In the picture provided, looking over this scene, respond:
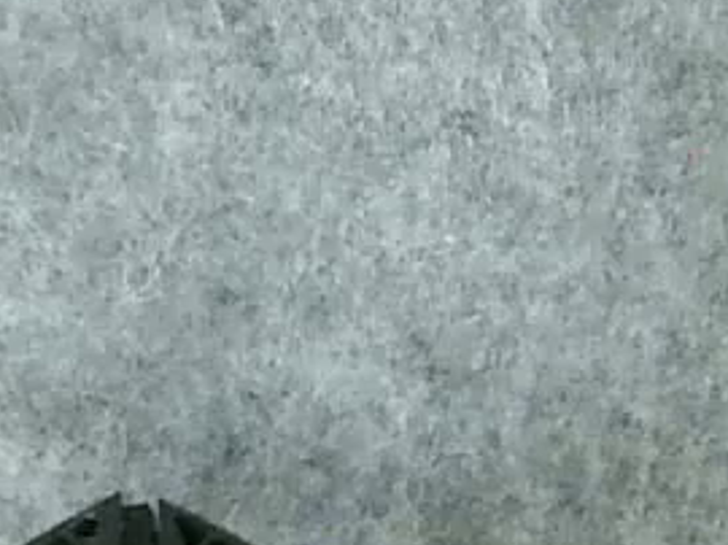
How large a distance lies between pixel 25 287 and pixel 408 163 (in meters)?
0.051

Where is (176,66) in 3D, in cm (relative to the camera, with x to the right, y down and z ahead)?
(-2.4, -2.6, 15.5)

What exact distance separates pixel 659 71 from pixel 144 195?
67mm

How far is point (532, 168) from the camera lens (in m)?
0.160

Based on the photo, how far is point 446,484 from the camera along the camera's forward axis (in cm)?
15.3

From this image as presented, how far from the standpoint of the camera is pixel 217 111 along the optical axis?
0.155 meters

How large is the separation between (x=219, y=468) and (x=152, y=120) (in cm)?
4.5

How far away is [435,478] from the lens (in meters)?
0.153

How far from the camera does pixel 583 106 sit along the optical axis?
0.161 meters

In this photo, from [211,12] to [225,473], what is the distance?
0.058 metres

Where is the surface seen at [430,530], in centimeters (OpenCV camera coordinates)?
(0.8, 3.2, 15.2)

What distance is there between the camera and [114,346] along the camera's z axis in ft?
0.493

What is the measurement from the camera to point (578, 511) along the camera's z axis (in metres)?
0.155

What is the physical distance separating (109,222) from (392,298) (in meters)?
0.037

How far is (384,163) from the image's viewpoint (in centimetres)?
15.7

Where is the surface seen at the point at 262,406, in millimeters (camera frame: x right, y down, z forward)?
(-13, 17, 152)

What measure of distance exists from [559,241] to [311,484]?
0.144 ft

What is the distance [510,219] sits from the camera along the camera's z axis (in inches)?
6.24
